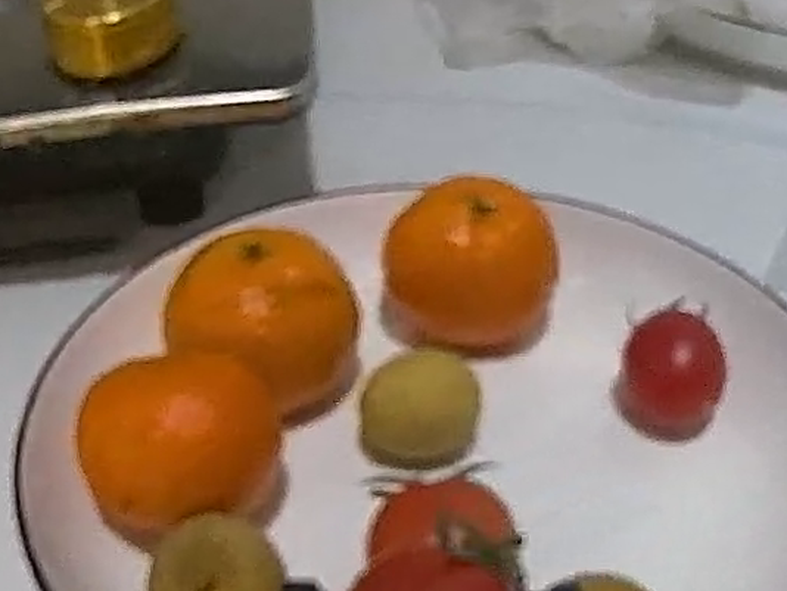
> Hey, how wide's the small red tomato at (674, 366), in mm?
I'd put it at 24 millimeters.
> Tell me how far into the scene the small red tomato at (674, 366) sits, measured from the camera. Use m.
That's 0.196 meters.
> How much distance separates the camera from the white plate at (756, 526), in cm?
It's roughly 18.2 centimeters from the lens.
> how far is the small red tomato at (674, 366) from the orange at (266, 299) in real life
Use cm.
I'd say 9.0 centimeters.
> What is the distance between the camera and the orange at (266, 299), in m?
That's 0.186 meters.
